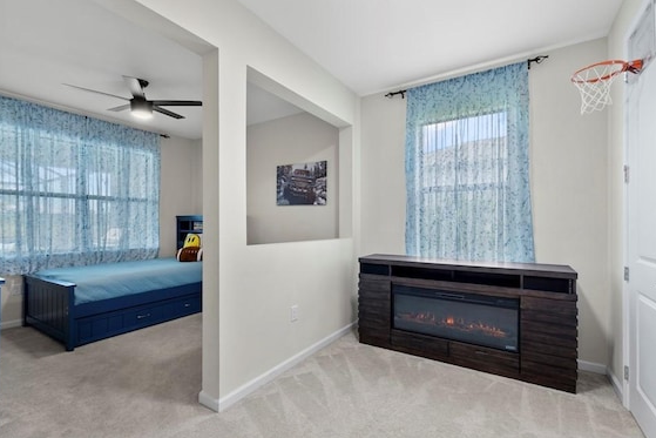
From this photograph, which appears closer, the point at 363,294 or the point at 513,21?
the point at 513,21

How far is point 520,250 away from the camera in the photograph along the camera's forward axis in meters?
2.83

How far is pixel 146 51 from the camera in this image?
2.87m

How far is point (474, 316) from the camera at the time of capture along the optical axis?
8.77ft

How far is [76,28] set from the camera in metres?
2.53

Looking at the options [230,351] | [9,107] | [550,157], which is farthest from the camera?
[9,107]

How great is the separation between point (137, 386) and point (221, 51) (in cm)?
245

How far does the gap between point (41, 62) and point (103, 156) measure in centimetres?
170

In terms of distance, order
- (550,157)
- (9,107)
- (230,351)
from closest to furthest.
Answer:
(230,351), (550,157), (9,107)

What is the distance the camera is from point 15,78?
11.2 ft

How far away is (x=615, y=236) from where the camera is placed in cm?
234

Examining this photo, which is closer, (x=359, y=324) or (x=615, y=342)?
(x=615, y=342)

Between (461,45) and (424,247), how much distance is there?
186 centimetres

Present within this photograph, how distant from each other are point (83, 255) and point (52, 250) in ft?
1.14

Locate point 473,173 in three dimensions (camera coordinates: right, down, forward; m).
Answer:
(1.40, -0.44, 3.06)

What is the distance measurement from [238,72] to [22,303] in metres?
3.96

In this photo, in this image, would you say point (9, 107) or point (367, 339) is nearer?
point (367, 339)

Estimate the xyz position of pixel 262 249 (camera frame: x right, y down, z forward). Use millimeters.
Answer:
(-503, 239, 2449)

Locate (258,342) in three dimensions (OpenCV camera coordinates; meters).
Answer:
(-0.52, 0.94, 2.39)

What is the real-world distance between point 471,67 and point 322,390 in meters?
3.16

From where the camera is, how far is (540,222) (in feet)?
9.13

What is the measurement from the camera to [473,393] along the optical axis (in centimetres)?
222

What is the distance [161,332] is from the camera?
3.55m
